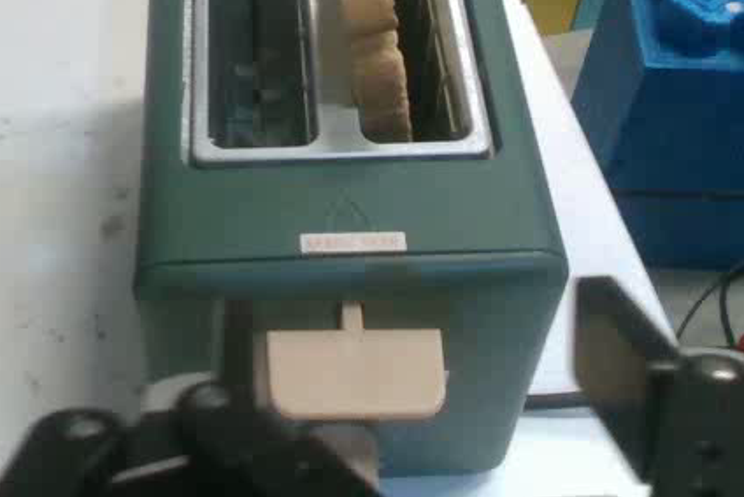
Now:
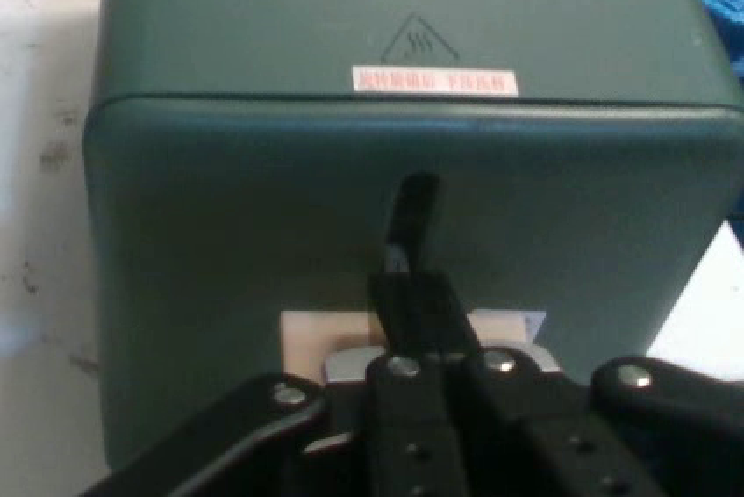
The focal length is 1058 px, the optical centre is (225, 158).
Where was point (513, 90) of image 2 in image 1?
[403, 246]
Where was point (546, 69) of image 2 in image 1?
[427, 228]
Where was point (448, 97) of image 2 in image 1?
[361, 253]
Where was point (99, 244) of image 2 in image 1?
[147, 344]
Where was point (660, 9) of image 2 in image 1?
[508, 175]
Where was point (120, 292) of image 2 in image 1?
[162, 371]
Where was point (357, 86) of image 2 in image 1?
[303, 249]
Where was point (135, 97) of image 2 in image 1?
[163, 264]
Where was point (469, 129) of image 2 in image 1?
[375, 273]
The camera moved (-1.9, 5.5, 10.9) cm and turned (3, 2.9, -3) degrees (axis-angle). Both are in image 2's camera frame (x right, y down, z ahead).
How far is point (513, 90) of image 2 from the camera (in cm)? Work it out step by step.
Match in image 1: (403, 246)
Lens distortion: small
Without the rotation = (403, 246) rotated by (-3, -2.9, 3) degrees = (343, 309)
Parallax in y = 309 − 90 = 219 px
Pixels from centre = 309 − 158 = 151 px
Depth = (focal length × move down − pixels from centre × move ahead) ÷ parallax = (1058 × 5.5 − 151 × 10.9) ÷ 219 = (5819 − 1645.9) ÷ 219 = 4173.1 ÷ 219 = 19.1 cm
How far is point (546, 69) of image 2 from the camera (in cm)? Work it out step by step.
Match in image 1: (427, 228)
Lens distortion: small
Without the rotation = (427, 228) rotated by (-3, -2.9, 3) degrees = (368, 292)
Parallax in y = 292 − 69 = 223 px
Pixels from centre = 292 − 158 = 134 px
Depth = (focal length × move down − pixels from centre × move ahead) ÷ parallax = (1058 × 5.5 − 134 × 10.9) ÷ 223 = (5819 − 1460.6) ÷ 223 = 4358.4 ÷ 223 = 19.5 cm
